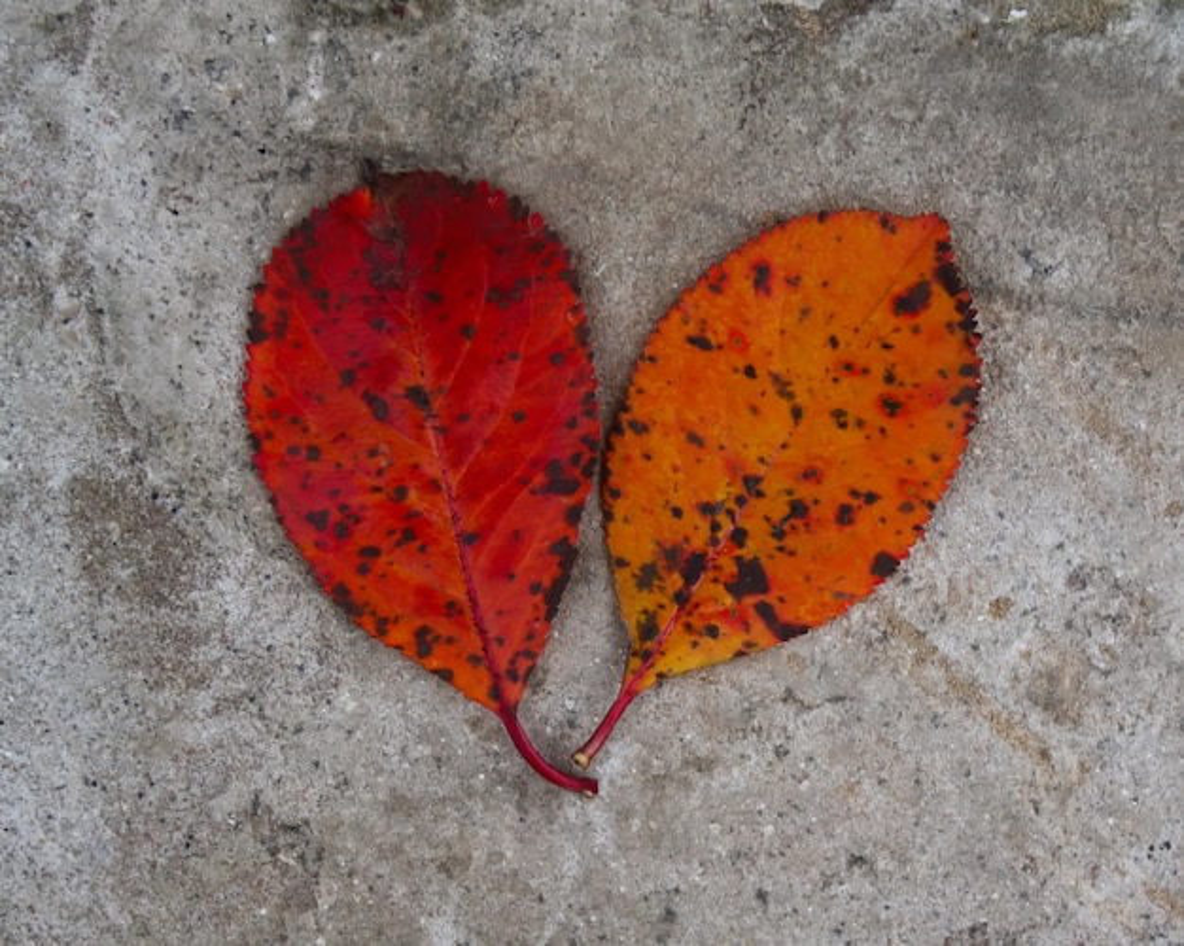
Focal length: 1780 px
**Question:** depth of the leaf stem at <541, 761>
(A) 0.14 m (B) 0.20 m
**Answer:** (B)

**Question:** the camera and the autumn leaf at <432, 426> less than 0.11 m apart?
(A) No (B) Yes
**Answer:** (A)

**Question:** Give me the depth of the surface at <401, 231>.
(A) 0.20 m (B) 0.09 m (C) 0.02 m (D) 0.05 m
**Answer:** (A)

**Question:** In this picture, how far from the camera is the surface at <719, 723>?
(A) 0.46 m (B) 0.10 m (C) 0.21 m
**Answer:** (C)

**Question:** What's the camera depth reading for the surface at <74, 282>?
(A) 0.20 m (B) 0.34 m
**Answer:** (A)

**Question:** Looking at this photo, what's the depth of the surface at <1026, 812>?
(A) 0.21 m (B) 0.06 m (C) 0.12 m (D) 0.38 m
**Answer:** (A)

